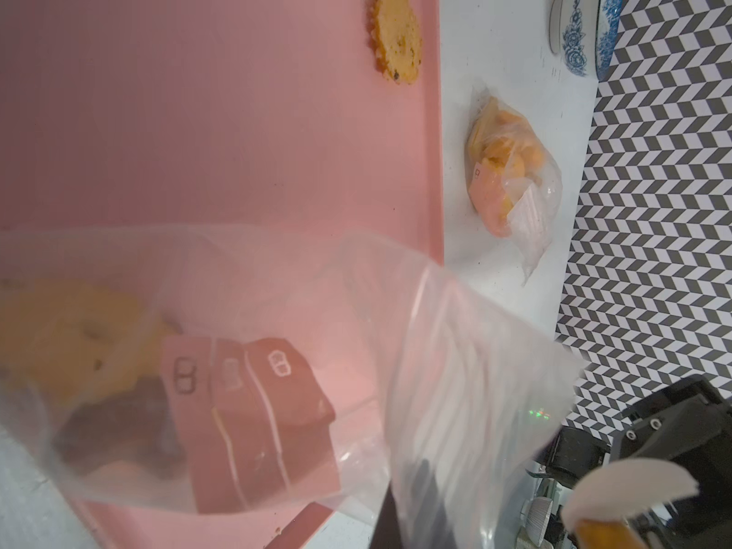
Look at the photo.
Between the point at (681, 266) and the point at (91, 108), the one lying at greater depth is the point at (681, 266).
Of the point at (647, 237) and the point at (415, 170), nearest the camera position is the point at (415, 170).
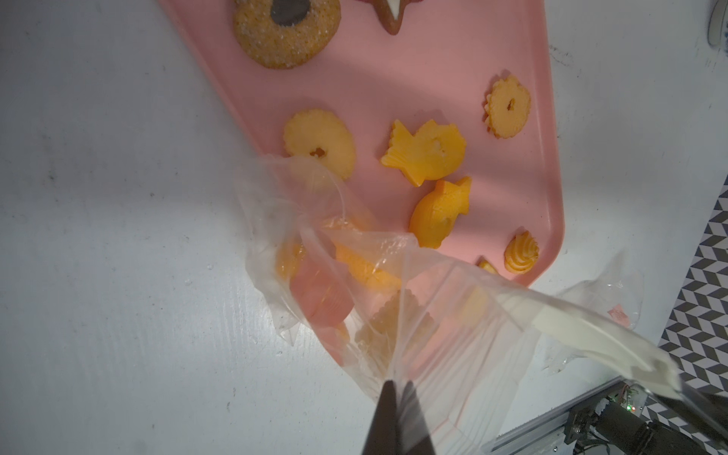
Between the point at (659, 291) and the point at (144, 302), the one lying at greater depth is the point at (659, 291).
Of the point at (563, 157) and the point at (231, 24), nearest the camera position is the point at (231, 24).
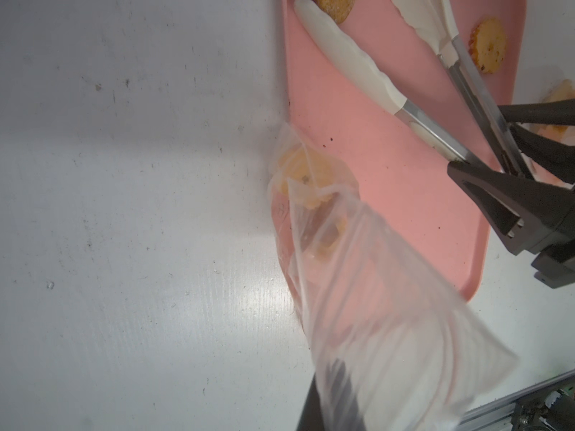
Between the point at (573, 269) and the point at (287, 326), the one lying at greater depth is the point at (287, 326).
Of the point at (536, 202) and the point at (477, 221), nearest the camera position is the point at (536, 202).
